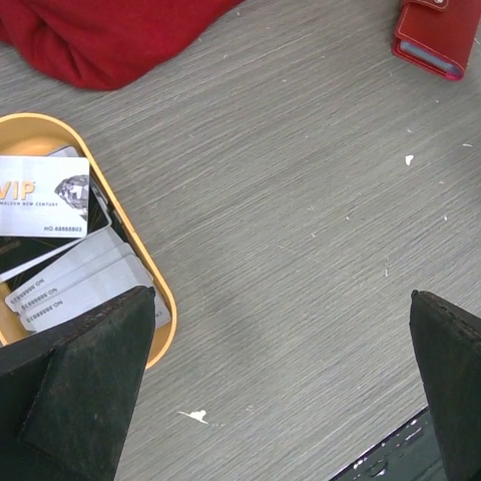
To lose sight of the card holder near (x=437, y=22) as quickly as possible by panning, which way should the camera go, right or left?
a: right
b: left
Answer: b: left
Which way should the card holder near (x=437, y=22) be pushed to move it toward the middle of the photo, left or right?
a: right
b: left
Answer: b: left
